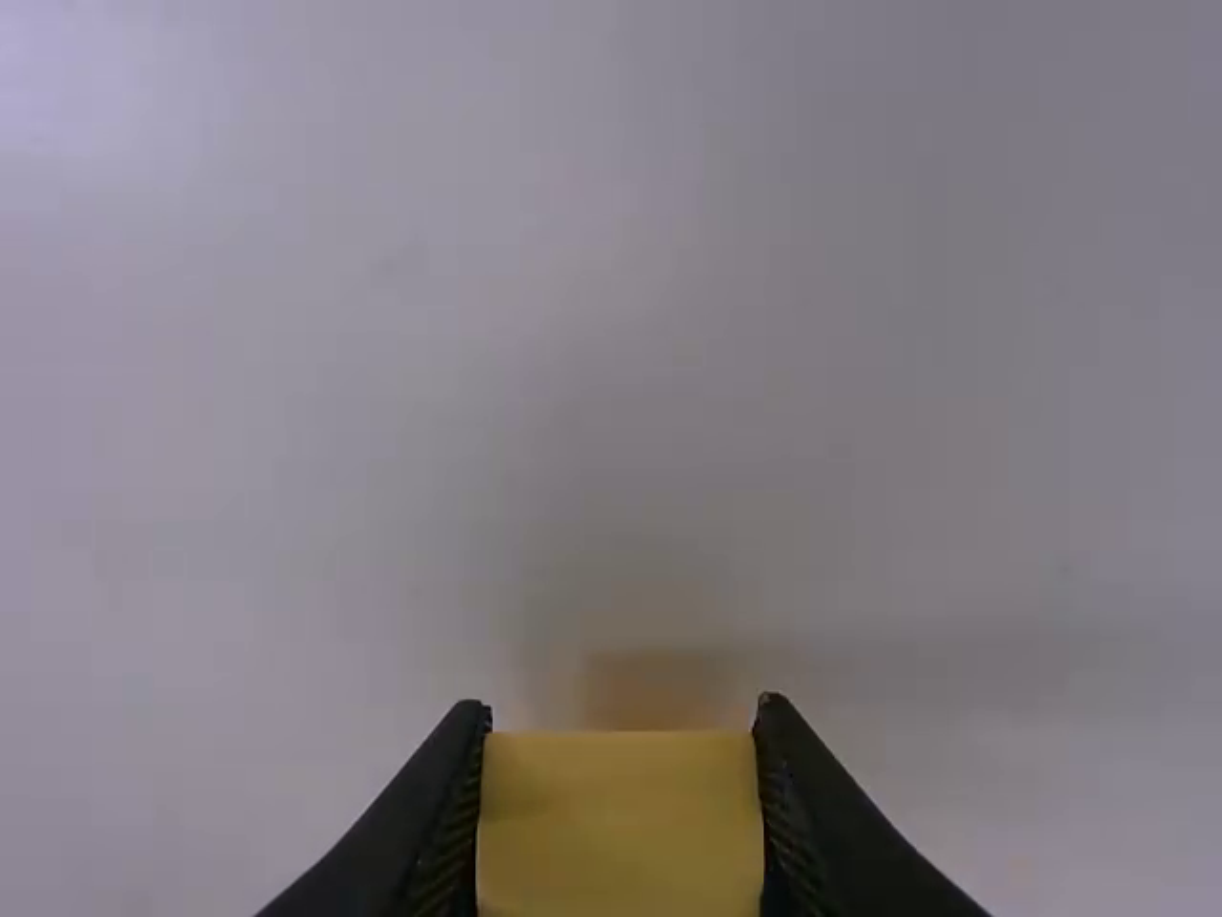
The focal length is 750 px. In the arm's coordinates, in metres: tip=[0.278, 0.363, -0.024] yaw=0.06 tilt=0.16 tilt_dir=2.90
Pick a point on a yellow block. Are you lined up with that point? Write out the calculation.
Yellow block: pixel (619, 820)
Spot straight below the gripper: (618, 741)
Offset right in the picture ~ 0.002 m
Offset up in the picture ~ 0.000 m
Picture right, in the arm's axes = (cos(yaw), sin(yaw)) = (cos(0.06), sin(0.06)) = (0.998, 0.060)
Picture up, in the arm's axes = (-sin(yaw), cos(yaw)) = (-0.060, 0.998)
Move = offset right * picture right + offset up * picture up = 0.002 * (0.998, 0.060) + 0.000 * (-0.060, 0.998) = (0.002, 0.000) m
New position = tip + move = (0.278, 0.363) + (0.002, 0.000) = (0.280, 0.363) m
Length of the move = sqrt(0.002**2 + 0.000**2) = 0.002 m
Lined up (within 0.02 m)? 0.002 < 0.02, so yes
